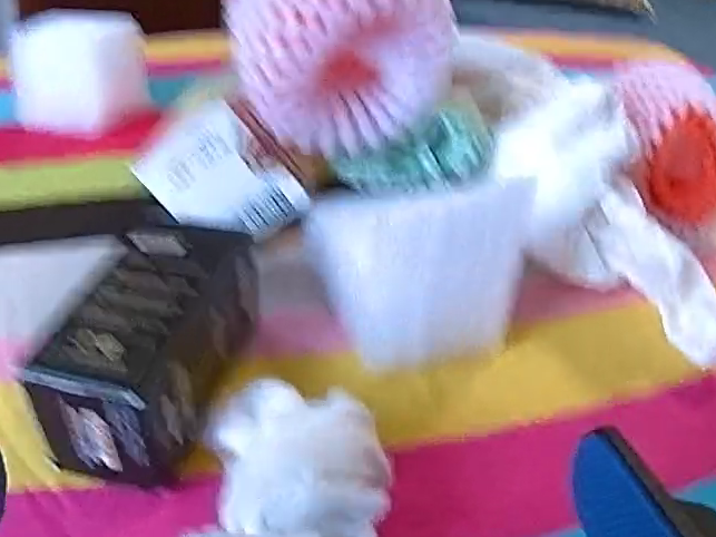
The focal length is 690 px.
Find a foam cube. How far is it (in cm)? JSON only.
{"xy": [78, 68], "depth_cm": 37.5}
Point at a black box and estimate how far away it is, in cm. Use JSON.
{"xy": [148, 360], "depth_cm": 18.9}
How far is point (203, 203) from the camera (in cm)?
27.5
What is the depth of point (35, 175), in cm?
33.9
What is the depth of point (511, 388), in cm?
21.7
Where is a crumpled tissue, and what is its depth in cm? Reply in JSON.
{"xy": [304, 471], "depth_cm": 16.9}
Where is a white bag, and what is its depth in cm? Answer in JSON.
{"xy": [616, 202], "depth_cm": 25.8}
